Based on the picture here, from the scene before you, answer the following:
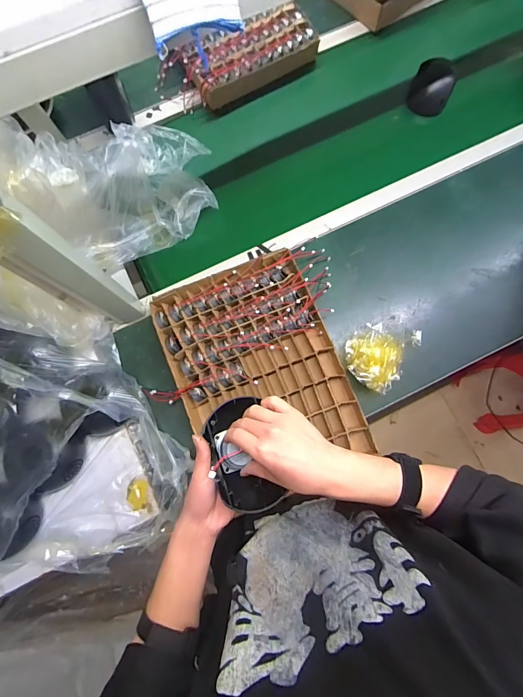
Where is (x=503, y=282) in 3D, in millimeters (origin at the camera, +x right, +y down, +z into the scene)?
(567, -155, 784)

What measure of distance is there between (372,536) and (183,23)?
19.41 inches

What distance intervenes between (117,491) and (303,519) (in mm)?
422

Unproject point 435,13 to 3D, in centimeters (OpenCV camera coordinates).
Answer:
(49.1, -94.4, 94.5)

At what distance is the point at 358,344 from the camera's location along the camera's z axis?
66.4 cm

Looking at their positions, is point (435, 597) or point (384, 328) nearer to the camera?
point (435, 597)

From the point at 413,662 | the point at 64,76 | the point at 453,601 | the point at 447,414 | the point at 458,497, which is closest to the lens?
the point at 413,662

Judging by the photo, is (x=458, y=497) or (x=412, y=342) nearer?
(x=458, y=497)

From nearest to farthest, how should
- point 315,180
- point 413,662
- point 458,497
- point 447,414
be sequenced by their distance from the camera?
point 413,662
point 458,497
point 315,180
point 447,414

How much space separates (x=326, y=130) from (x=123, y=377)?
28.34 inches

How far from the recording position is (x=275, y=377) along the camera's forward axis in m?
0.703

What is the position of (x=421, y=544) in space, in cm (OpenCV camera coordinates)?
(15.7, 19.2, 32.9)

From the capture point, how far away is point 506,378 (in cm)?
138.1

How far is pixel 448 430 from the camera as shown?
1424 millimetres

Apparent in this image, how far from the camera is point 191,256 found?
0.878 m

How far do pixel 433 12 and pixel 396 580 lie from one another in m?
1.368

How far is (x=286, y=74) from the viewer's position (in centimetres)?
83.8

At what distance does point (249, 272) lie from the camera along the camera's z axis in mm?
701

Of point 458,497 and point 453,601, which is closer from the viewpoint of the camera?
point 453,601

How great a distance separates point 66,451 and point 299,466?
18.65 inches

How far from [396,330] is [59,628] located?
150.2 cm

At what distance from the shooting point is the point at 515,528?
0.296 meters

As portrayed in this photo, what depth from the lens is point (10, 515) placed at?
57.6cm
